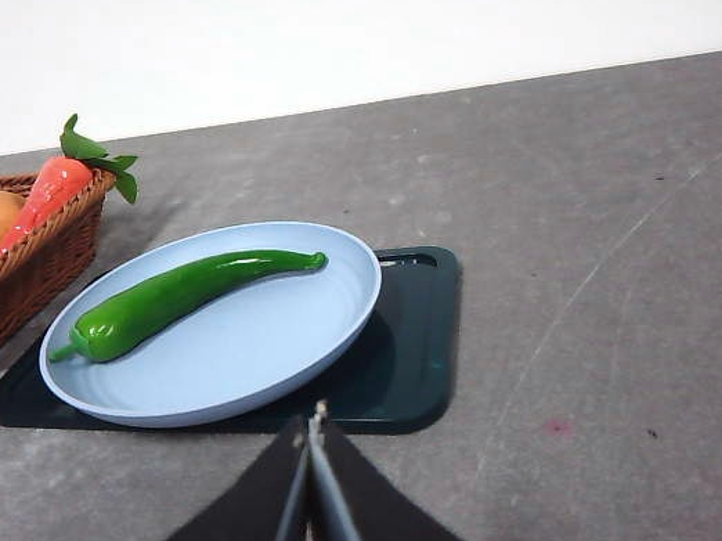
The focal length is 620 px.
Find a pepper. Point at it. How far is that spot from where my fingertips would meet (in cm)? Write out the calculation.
Where the fingertips would meet: at (309, 432), depth ≈ 13.4 cm
Pepper: at (187, 296), depth ≈ 38.9 cm
Forward = object depth − fingertip depth = 38.9 − 13.4 = 25.5 cm
Right of the fingertips ≈ -7.6 cm
Down from the fingertips ≈ -3.5 cm
Distance = √(forward² + right² + down²) = √(25.5² + (-7.6)² + (-3.5)²) = 26.8 cm
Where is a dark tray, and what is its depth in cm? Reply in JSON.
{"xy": [418, 356], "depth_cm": 32.4}
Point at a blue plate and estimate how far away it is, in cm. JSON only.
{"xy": [270, 356], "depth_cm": 34.4}
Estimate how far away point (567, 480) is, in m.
0.25
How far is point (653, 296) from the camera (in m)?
0.33
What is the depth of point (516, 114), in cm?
59.0
